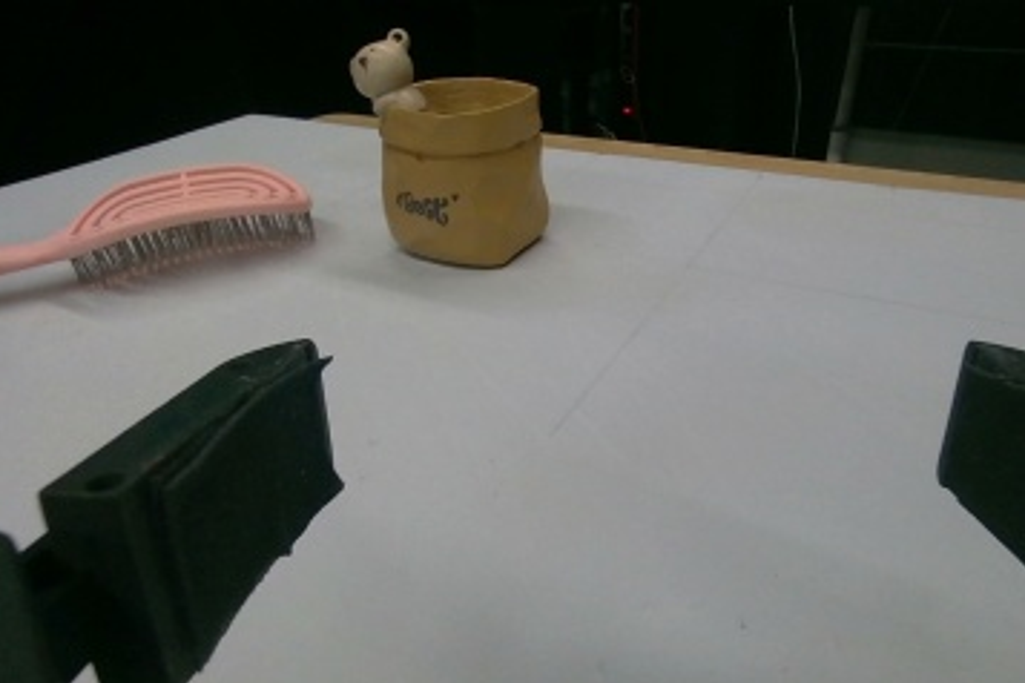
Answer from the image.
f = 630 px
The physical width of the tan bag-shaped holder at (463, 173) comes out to 77 mm.
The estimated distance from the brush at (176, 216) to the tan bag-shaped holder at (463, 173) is 154 mm.
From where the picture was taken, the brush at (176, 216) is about 313 mm away.
